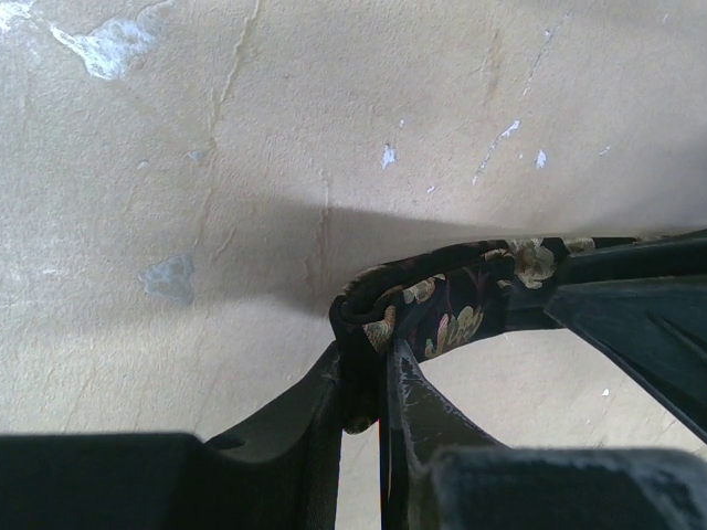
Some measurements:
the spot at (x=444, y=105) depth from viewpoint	17.1 centimeters
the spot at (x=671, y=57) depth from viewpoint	20.0 centimeters
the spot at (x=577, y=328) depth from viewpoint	17.2 centimeters
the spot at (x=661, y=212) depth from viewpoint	23.4 centimeters
